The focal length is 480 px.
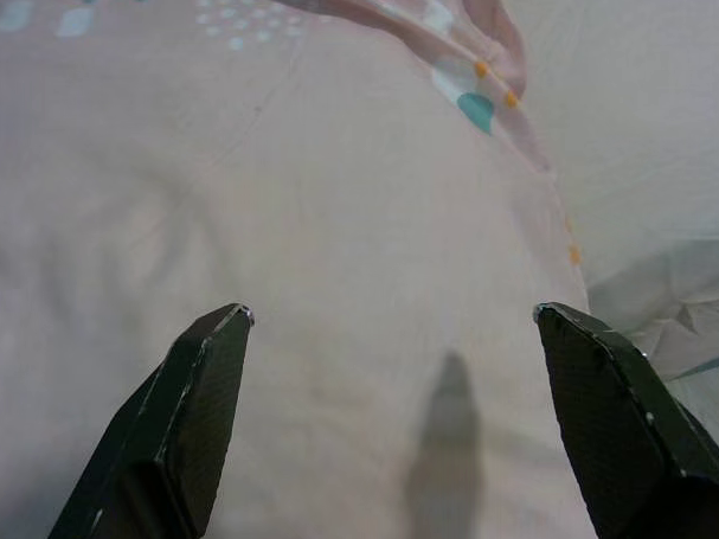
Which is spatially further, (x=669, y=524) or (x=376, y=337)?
(x=376, y=337)

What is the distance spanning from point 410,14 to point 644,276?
20.1cm

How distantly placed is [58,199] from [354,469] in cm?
14.8

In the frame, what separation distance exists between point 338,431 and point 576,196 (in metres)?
0.23

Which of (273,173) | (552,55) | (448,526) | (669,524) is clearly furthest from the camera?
(552,55)

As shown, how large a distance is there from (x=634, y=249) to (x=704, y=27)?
19.6cm

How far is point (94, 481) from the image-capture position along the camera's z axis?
2.57 inches

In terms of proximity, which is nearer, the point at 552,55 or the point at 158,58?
the point at 158,58

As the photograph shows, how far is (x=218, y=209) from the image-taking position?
0.17m

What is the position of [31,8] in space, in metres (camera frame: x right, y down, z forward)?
(-0.177, -0.140, 0.262)

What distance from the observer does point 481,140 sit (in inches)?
8.91

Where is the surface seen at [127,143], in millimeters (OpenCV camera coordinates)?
(-94, -51, 196)

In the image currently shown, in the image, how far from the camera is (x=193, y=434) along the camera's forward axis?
78mm

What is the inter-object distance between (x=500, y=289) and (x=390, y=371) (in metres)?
0.06

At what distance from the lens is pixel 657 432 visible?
0.227ft

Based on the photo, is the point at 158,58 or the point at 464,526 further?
the point at 158,58

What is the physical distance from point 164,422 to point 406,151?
0.512ft

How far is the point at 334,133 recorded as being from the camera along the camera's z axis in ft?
0.65

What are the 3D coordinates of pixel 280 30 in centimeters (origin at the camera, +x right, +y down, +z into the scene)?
(-3.8, -11.5, 23.2)

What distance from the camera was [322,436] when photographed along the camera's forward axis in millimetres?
140

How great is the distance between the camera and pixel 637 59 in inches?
13.46

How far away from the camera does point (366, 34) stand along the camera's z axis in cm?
23.4

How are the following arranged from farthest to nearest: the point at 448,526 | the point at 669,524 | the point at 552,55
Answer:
the point at 552,55
the point at 448,526
the point at 669,524
